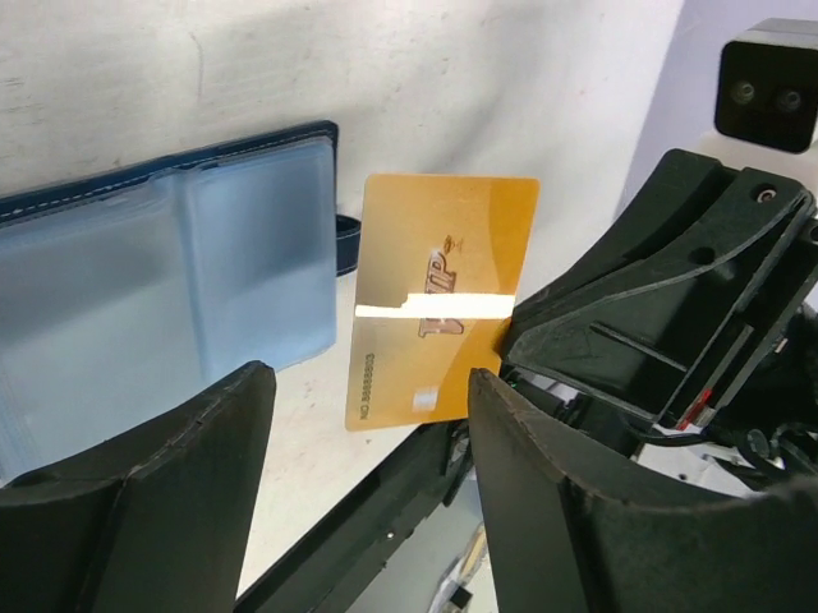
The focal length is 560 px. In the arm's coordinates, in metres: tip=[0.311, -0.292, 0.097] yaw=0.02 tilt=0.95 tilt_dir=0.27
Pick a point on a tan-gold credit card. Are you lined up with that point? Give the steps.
Tan-gold credit card: at (447, 224)
Spot straight below the gripper: (191, 276)
Gap right in the picture ≈ 0.043 m
Gap up in the picture ≈ 0.026 m
Picture right, in the arm's axes = (cos(yaw), sin(yaw)) = (cos(0.02), sin(0.02)) = (1.000, 0.020)
Picture up, in the arm's axes = (-sin(yaw), cos(yaw)) = (-0.020, 1.000)
Move = gap right * picture right + gap up * picture up = 0.043 * (1.000, 0.020) + 0.026 * (-0.020, 1.000) = (0.042, 0.027) m
Goal = tip + move = (0.311, -0.292) + (0.042, 0.027) = (0.353, -0.265) m
Distance to move = sqrt(0.042^2 + 0.027^2) = 0.050 m
Lined up (within 0.02 m)? 0.050 >= 0.02, so no
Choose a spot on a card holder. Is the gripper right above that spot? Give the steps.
Card holder: at (97, 290)
Spot straight below the gripper: (191, 276)
Gap right in the picture ≈ -0.031 m
Gap up in the picture ≈ 0.014 m (as if seen from straight overhead; perspective puts the point's pixel below the landing spot)
Picture right, in the arm's axes = (cos(yaw), sin(yaw)) = (cos(0.02), sin(0.02)) = (1.000, 0.020)
Picture up, in the arm's axes = (-sin(yaw), cos(yaw)) = (-0.020, 1.000)
Move = gap right * picture right + gap up * picture up = -0.031 * (1.000, 0.020) + 0.014 * (-0.020, 1.000) = (-0.031, 0.013) m
Goal = tip + move = (0.311, -0.292) + (-0.031, 0.013) = (0.280, -0.279) m
Distance to move = sqrt((-0.031)^2 + 0.013^2) = 0.034 m
Lined up (within 0.02 m)? 0.034 >= 0.02, so no
